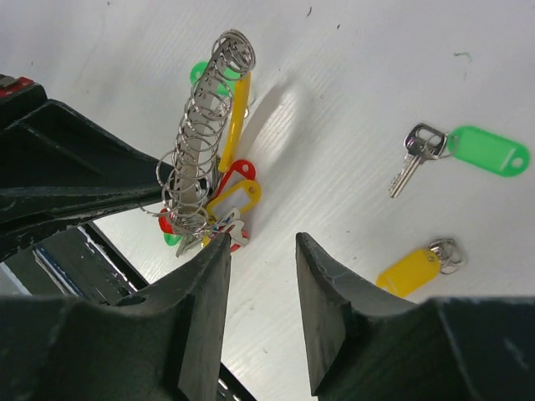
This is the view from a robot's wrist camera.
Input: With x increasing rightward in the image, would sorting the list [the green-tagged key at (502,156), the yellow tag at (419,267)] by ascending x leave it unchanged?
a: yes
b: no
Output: b
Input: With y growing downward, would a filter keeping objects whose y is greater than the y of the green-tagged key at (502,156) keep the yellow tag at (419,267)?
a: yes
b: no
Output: a
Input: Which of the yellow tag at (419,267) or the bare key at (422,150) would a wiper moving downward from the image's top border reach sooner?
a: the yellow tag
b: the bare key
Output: b
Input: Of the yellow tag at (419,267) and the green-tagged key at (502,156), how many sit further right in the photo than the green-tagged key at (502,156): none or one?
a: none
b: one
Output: a
